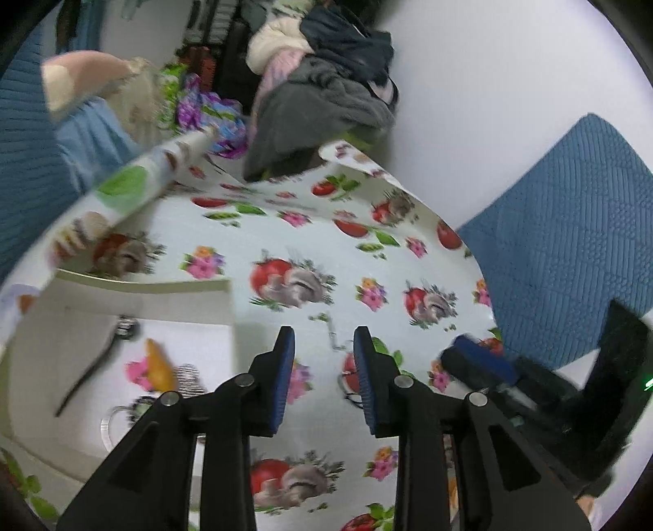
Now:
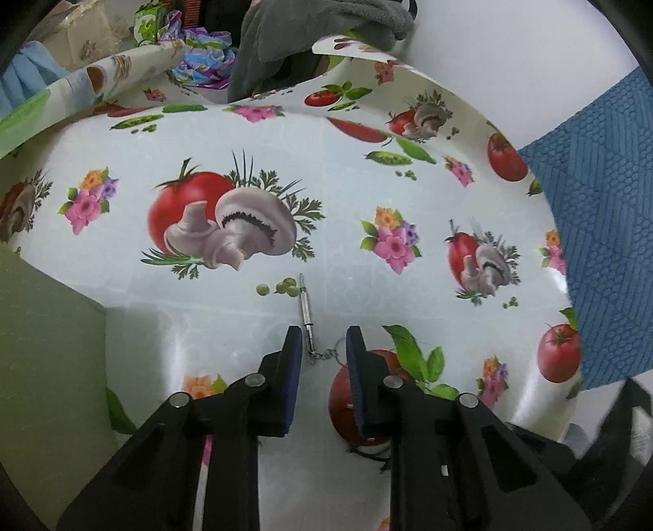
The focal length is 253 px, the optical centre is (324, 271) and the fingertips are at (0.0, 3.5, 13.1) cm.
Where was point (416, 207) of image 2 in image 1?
[385, 276]
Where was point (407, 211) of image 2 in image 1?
[379, 278]
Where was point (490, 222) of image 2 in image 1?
[435, 279]
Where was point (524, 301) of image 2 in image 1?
[460, 326]
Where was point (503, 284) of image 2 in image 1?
[444, 316]
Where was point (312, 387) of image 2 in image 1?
[335, 363]
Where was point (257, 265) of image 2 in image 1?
[307, 306]
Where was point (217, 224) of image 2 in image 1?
[286, 286]
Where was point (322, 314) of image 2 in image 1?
[338, 330]
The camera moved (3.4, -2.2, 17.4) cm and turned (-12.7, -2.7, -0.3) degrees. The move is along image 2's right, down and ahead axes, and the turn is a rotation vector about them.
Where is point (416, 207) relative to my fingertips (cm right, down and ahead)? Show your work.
Same point in image 1: (385, 276)
Lens distortion: too large to triangulate
Estimated depth ≈ 21.2 cm
Right of the camera ≈ 8.3 cm
Down from the camera ≈ -5.7 cm
Offset = (right, down, depth) − fingertips = (8.3, -5.7, 21.2) − (0.0, 3.5, 13.1) = (8.3, -9.2, 8.1) cm
If I closed now, would that point be between the fingertips? no
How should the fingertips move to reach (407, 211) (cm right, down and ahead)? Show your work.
Same point in image 1: (379, 278)
Lens distortion: too large to triangulate
Estimated depth ≈ 20.6 cm
Right of the camera ≈ 7.2 cm
Down from the camera ≈ -5.1 cm
Offset = (right, down, depth) − fingertips = (7.2, -5.1, 20.6) − (0.0, 3.5, 13.1) = (7.2, -8.6, 7.5) cm
If I closed now, would that point be between the fingertips? no
